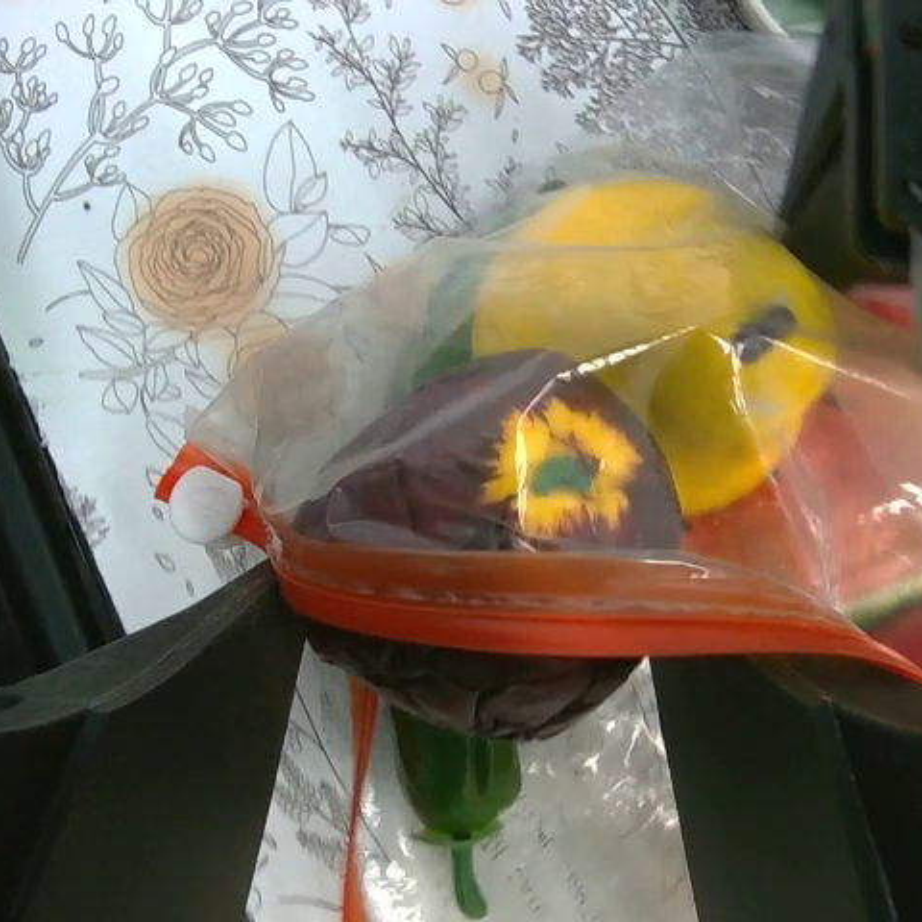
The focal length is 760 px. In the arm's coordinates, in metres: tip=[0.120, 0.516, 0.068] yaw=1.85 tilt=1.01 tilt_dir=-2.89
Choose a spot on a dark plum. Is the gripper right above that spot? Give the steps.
Dark plum: pixel (481, 479)
Going straight down, the gripper lands at: (473, 566)
Offset right in the picture ≈ -0.001 m
Offset up in the picture ≈ 0.012 m
Picture right, in the arm's axes = (cos(yaw), sin(yaw)) = (cos(1.85), sin(1.85)) = (-0.276, 0.961)
Picture up, in the arm's axes = (-sin(yaw), cos(yaw)) = (-0.961, -0.276)
Move = offset right × picture right + offset up × picture up = -0.001 × (-0.276, 0.961) + 0.012 × (-0.961, -0.276) = (-0.011, -0.004) m
Goal = tip + move = (0.120, 0.516) + (-0.011, -0.004) = (0.109, 0.512) m
Length of the move = √((-0.011)² + (-0.004)²) = 0.012 m
Lined up (within 0.02 m)? 0.012 < 0.02, so yes
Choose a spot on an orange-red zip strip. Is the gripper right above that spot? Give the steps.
Orange-red zip strip: pixel (577, 606)
Going straight down, the gripper lands at: (473, 566)
Offset right in the picture ≈ 0.011 m
Offset up in the picture ≈ -0.006 m
Picture right, in the arm's axes = (cos(yaw), sin(yaw)) = (cos(1.85), sin(1.85)) = (-0.276, 0.961)
Picture up, in the arm's axes = (-sin(yaw), cos(yaw)) = (-0.961, -0.276)
Move = offset right × picture right + offset up × picture up = 0.011 × (-0.276, 0.961) + (-0.006) × (-0.961, -0.276) = (0.003, 0.012) m
Goal = tip + move = (0.120, 0.516) + (0.003, 0.012) = (0.123, 0.528) m
Length of the move = √(0.003² + 0.012²) = 0.012 m
Lined up (within 0.02 m)? 0.012 < 0.02, so yes
